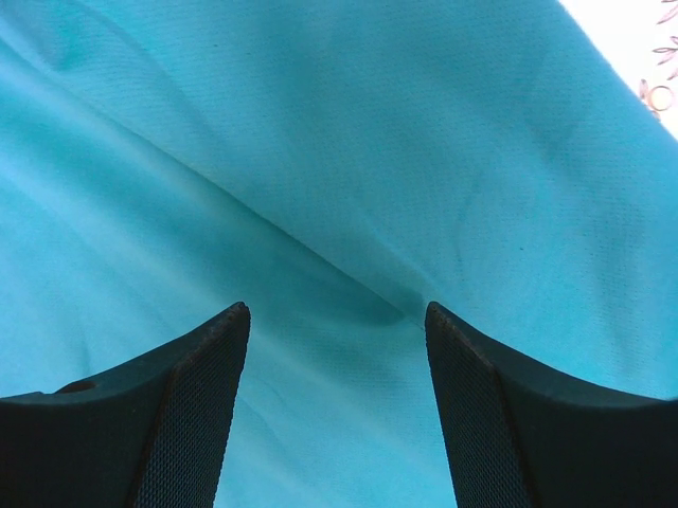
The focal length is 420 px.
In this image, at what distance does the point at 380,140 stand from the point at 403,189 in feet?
0.063

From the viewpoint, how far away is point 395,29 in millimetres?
128

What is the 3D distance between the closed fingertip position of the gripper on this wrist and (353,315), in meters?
0.024

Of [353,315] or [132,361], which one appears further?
[353,315]

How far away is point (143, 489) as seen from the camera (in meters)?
0.072

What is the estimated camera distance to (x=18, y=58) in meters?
0.147

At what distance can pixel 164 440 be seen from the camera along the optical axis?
8.0 cm

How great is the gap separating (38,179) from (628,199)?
8.56 inches

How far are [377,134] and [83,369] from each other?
181 millimetres

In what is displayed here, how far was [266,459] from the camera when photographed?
0.214 metres

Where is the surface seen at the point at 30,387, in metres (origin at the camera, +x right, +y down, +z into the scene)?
(-0.162, 0.068, 0.215)

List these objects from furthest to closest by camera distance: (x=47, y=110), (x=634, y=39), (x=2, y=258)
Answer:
(x=2, y=258) > (x=47, y=110) > (x=634, y=39)

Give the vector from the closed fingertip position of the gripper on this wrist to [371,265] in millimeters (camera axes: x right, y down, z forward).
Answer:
(14, -17, 12)

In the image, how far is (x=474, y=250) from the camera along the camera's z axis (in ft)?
0.504

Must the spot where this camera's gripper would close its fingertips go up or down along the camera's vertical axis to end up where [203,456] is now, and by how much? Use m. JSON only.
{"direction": "down", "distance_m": 0.030}

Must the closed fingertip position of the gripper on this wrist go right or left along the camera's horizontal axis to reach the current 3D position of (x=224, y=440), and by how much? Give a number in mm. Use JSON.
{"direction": "left", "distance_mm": 32}

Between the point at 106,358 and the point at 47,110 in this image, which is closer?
the point at 47,110

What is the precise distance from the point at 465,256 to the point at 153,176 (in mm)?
122

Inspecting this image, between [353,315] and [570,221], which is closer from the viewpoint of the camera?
[570,221]

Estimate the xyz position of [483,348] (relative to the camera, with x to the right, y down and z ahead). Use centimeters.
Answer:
(3.4, 2.2, 9.9)

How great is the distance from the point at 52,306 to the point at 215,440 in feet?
0.425

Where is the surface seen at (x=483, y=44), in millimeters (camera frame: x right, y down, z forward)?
(44, -66, 127)

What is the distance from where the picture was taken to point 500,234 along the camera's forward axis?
0.150m

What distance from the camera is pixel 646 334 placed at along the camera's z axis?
152 millimetres

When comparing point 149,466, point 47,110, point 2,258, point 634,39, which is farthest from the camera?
point 2,258

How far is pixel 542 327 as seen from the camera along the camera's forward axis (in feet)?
0.532

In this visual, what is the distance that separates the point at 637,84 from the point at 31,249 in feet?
0.781
